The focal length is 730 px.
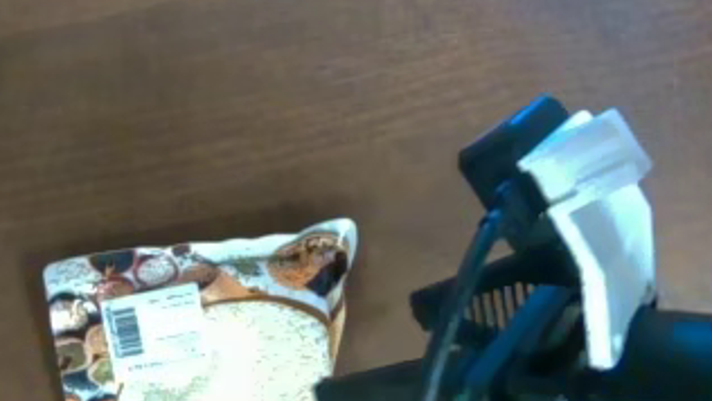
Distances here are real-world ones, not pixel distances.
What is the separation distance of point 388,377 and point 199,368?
120mm

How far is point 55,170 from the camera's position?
1.177 ft

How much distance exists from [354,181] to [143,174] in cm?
11.3

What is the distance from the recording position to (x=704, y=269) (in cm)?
44.1

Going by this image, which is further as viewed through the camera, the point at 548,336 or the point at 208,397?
the point at 208,397

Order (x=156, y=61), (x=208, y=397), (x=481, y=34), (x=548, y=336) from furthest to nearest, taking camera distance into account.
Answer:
1. (x=481, y=34)
2. (x=156, y=61)
3. (x=208, y=397)
4. (x=548, y=336)

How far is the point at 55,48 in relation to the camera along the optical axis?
0.371m

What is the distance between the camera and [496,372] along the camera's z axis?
0.232m

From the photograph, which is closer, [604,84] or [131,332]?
[131,332]

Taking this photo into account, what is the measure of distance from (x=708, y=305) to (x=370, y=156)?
0.207m

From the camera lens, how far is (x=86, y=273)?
0.340 metres

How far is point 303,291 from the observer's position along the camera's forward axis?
1.153ft

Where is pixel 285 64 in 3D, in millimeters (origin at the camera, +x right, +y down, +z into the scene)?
(-40, -75, 402)

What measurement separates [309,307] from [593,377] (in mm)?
146

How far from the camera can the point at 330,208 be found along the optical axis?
0.392m

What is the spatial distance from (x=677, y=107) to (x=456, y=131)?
0.136m

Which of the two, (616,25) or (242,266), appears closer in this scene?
(242,266)

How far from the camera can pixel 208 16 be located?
0.397 metres

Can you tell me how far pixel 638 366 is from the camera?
9.21 inches

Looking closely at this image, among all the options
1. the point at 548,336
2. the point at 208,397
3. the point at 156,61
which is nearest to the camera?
the point at 548,336

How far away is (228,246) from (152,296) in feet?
0.147

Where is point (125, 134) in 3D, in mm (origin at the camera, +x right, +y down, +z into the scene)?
(-121, -35, 372)

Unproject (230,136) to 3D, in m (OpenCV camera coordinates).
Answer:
(-0.067, -0.034, 0.386)
